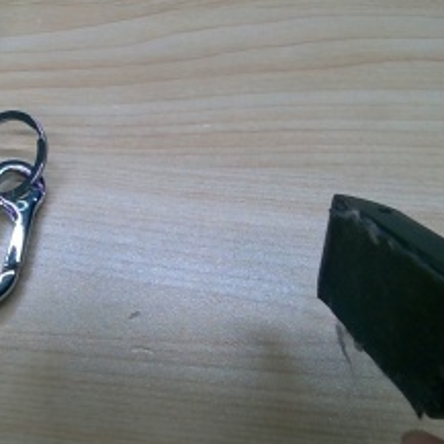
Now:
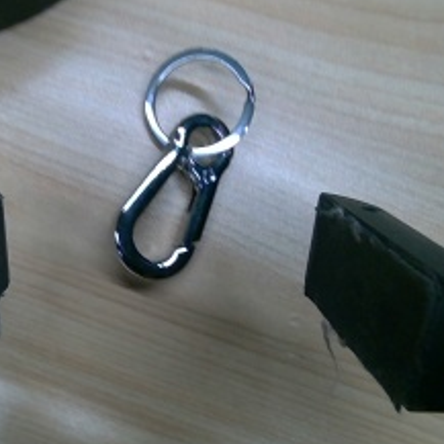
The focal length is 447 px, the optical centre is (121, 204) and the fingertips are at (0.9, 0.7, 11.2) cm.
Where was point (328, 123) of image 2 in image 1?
[132, 146]
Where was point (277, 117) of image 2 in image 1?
[85, 153]
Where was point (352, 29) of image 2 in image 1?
[139, 78]
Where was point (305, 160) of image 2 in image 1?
[118, 178]
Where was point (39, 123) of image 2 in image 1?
out of view
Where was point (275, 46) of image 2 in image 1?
[77, 105]
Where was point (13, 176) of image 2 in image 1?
out of view
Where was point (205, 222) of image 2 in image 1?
[27, 247]
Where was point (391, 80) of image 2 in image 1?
[180, 102]
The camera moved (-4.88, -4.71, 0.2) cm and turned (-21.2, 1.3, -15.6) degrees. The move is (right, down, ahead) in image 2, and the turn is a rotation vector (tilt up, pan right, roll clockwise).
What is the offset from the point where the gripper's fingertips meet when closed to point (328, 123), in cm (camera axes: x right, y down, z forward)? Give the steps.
In image 1: (132, 146)
Lens distortion: small
With the camera's turn undone = (132, 146) rotated by (21.2, -1.3, 15.6) degrees = (164, -33)
Disparity in x = 164 - 328 = -164 px
Pixels from centre = 164 - 121 = 43 px
Depth = (focal length * move right - pixels from centre * move ahead) / disparity = (447 * (-4.88) - 43 * 0.2) / (-164) = (-2181.36 - 8.6) / (-164) = -2189.96 / (-164) = 13.4 cm
Right of the camera = (x - centre x) * depth / focal length = (328 - 121) * 13.4 / 447 = 6.2 cm
Down from the camera = (y - centre y) * depth / focal length = (123 - 204) * 13.4 / 447 = -2.4 cm
Offset = (right, down, depth) - fingertips = (6.2, -2.4, 13.4) - (0.9, 0.7, 11.2) = (5.3, -3.1, 2.2) cm
Between the fingers? no
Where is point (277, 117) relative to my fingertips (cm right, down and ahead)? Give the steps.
In image 1: (85, 153)
Lens distortion: small
With the camera's turn undone = (85, 153) rotated by (21.2, -1.3, 15.6) degrees = (111, -40)
Disparity in x = 111 - 277 = -166 px
Pixels from centre = 111 - 121 = -10 px
Depth = (focal length * move right - pixels from centre * move ahead) / disparity = (447 * (-4.88) - (-10) * 0.2) / (-166) = (-2181.36 - (-2)) / (-166) = -2179.36 / (-166) = 13.1 cm
Right of the camera = (x - centre x) * depth / focal length = (277 - 121) * 13.1 / 447 = 4.6 cm
Down from the camera = (y - centre y) * depth / focal length = (117 - 204) * 13.1 / 447 = -2.5 cm
Offset = (right, down, depth) - fingertips = (4.6, -2.5, 13.1) - (0.9, 0.7, 11.2) = (3.7, -3.2, 1.9) cm
Between the fingers? no
